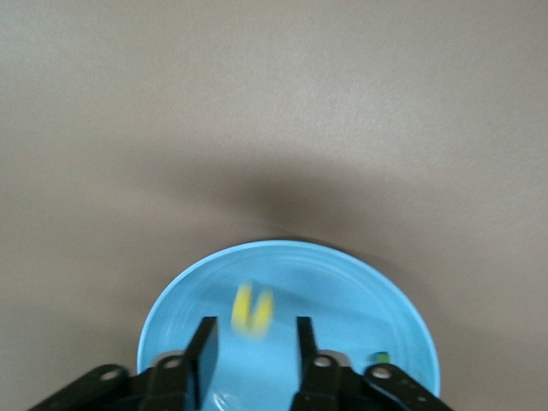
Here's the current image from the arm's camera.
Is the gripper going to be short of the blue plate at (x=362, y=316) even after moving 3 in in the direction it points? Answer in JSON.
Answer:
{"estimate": false}
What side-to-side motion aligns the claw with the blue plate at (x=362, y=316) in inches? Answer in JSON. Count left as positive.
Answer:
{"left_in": -2.7}
